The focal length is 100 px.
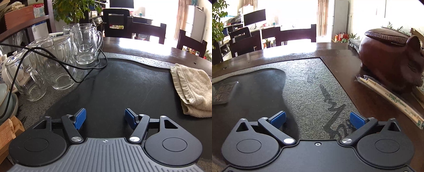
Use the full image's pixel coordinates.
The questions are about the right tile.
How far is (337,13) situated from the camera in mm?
2387

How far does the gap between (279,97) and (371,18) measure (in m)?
2.750

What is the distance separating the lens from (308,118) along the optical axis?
0.474 feet

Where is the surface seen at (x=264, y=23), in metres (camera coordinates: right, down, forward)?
(-1.388, -1.677, 1.893)

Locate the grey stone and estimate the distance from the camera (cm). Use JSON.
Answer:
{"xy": [312, 86], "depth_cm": 20.5}

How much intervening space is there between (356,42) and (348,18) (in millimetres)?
3087

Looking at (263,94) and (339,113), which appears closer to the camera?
(339,113)

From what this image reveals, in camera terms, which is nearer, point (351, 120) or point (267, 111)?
point (351, 120)

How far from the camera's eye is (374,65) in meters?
0.204

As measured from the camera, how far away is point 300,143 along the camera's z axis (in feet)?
0.178

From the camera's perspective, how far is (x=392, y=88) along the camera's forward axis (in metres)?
0.177

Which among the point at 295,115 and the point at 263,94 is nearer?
the point at 295,115

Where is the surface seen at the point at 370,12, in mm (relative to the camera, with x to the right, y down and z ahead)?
(1323, -1912, 1669)

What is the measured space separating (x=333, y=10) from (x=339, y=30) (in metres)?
0.707

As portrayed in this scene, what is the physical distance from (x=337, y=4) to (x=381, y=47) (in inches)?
126.32

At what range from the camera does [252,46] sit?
0.750 meters

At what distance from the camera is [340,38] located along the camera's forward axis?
9.079 feet

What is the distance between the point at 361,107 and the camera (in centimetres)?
16.2
